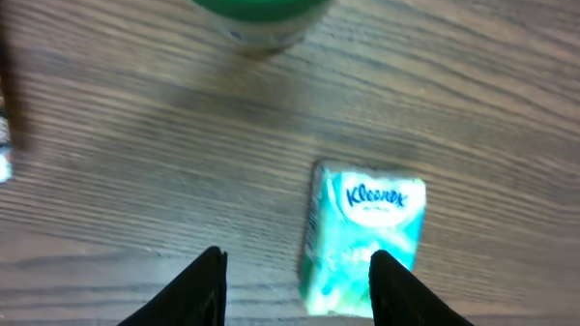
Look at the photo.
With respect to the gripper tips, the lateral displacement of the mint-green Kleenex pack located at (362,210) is 25 mm right.
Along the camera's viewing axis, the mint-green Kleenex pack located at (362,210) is 141 mm out.
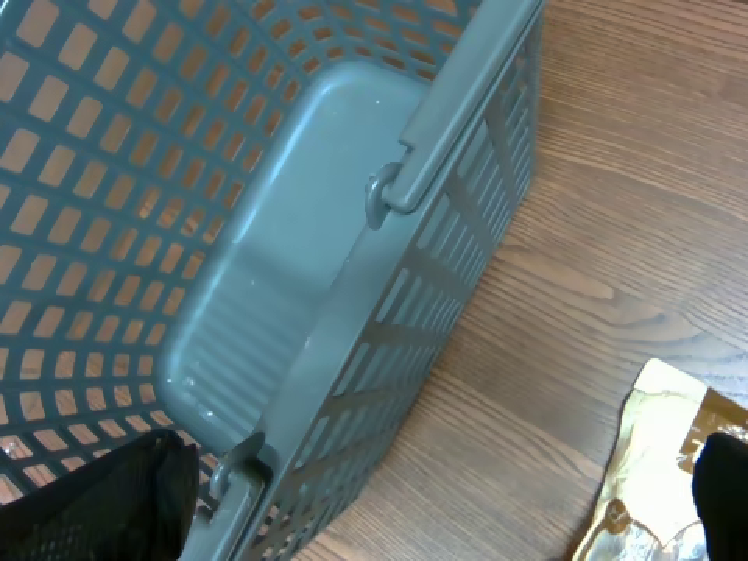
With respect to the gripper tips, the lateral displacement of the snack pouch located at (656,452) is 153 mm right.
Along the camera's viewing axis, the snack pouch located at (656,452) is 343 mm out.
